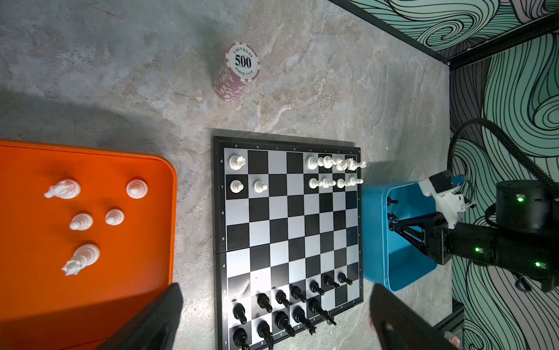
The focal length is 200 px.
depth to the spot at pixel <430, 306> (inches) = 21.2
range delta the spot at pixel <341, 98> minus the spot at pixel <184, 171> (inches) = 5.2
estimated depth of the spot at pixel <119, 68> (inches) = 8.7
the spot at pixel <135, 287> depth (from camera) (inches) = 8.8
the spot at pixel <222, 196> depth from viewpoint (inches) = 10.1
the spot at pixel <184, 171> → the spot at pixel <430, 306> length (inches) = 27.5
